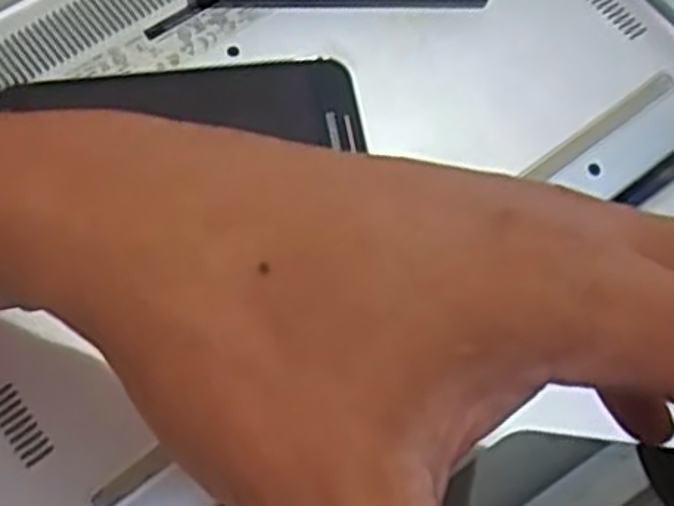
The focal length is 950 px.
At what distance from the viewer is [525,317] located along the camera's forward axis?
159mm

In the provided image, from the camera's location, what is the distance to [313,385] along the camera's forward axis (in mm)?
160

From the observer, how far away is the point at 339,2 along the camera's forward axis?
362 mm

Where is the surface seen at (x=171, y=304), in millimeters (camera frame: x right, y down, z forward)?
(-29, 9, 166)

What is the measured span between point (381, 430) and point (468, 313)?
0.078 ft

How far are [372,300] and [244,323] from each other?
0.022 metres

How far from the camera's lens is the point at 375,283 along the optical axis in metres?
0.160

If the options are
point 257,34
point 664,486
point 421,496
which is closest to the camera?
point 421,496

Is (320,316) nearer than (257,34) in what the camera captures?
Yes

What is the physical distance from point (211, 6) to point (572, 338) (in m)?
0.239

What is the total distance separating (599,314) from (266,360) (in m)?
0.056

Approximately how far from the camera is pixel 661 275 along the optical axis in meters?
0.164

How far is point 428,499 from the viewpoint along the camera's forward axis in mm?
158

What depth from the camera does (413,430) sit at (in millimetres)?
159

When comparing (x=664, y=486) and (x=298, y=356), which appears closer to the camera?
(x=298, y=356)

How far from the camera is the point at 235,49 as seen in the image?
353 mm

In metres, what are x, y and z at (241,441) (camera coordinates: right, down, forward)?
(-0.016, 0.032, 0.162)

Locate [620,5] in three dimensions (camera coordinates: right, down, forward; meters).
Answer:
(0.112, -0.098, 0.377)

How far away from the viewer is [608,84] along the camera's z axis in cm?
36.1

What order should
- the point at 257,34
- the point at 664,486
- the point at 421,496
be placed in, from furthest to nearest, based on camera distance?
1. the point at 257,34
2. the point at 664,486
3. the point at 421,496

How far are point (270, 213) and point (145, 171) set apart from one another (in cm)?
2.8

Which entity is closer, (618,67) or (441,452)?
(441,452)

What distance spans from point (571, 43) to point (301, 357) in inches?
9.65
